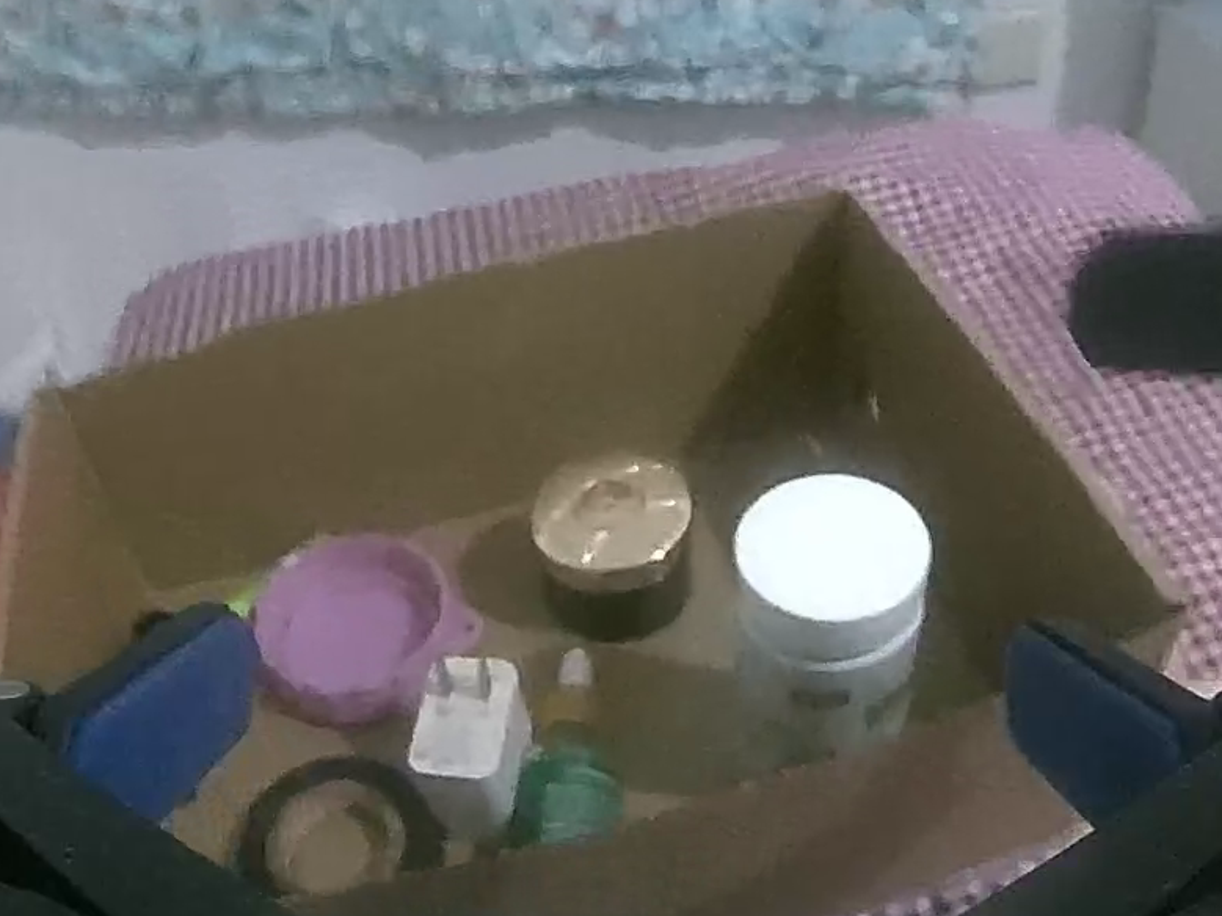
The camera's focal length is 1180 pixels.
If a vertical line swept across the image from left to right, which would it hit last: the purple lid or the white-lidded jar seen at (832, 568)?
the white-lidded jar
If someone pokes the left side of the white plug adapter from the camera's perspective, does it slide closer or farther with respect to the white-lidded jar seen at (832, 568)?
closer
If the purple lid were slid straight up to the top edge of the photo, would it still be in the right half?
no
Which of the small green bottle seen at (568, 780) or the white-lidded jar seen at (832, 568) leaves more empty space between itself and the top of the image?
the small green bottle
With y measured upward from the image's bottom edge, which of the small green bottle seen at (568, 780) or the white-lidded jar seen at (832, 568) comes first when sorting by y descending?
the white-lidded jar
